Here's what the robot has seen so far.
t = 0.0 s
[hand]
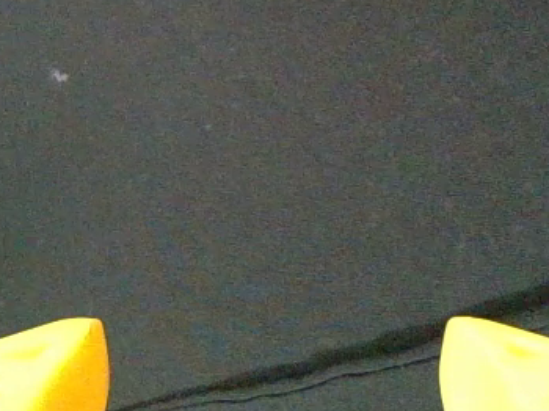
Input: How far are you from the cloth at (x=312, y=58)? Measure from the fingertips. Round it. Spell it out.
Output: four inches
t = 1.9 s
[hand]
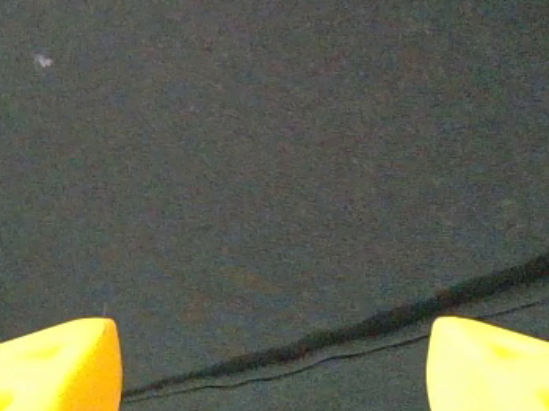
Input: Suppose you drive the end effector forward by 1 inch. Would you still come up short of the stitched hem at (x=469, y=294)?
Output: yes
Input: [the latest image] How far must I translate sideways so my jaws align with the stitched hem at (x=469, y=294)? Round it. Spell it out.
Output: right: two inches
